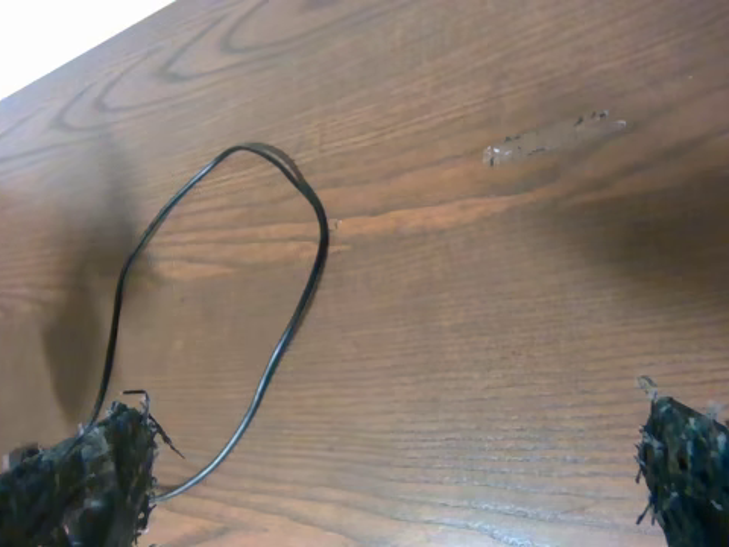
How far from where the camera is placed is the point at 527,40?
1.025ft

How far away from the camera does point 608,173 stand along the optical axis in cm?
26.3

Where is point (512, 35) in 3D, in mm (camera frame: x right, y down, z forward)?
(98, -157, 320)

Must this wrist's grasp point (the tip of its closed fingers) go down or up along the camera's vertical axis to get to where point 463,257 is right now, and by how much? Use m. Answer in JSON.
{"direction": "up", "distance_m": 0.044}

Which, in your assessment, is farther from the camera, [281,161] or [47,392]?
[47,392]

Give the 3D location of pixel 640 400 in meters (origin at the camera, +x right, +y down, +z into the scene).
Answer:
(0.130, 0.060, 0.226)

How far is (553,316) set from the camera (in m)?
0.257

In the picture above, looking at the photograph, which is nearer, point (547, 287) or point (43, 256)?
point (547, 287)

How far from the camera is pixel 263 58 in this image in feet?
1.480

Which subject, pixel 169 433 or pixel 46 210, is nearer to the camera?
pixel 169 433

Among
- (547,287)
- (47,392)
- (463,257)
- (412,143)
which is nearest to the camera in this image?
(547,287)

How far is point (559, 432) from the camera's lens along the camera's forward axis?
0.240 metres

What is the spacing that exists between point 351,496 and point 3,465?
1.257 ft

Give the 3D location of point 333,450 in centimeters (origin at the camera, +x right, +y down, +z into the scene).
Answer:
(-1.9, 10.8, 30.2)

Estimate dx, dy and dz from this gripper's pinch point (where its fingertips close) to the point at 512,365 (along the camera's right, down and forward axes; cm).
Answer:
(7.6, 1.5, 16.6)

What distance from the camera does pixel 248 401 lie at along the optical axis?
346 mm

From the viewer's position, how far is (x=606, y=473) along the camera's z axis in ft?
0.738

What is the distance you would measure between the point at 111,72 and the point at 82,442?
634mm

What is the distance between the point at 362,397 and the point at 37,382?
365 millimetres

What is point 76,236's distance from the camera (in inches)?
20.71

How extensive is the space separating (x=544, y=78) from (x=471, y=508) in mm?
253

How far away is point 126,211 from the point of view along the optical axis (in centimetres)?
49.1

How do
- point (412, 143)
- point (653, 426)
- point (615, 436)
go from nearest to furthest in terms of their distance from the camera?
point (653, 426), point (615, 436), point (412, 143)

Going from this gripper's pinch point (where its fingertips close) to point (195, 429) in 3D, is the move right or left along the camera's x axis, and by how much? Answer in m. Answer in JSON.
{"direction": "left", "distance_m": 0.127}

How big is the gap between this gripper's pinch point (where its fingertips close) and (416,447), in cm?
19.3

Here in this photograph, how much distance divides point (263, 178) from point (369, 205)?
0.365 ft

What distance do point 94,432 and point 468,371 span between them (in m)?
0.219
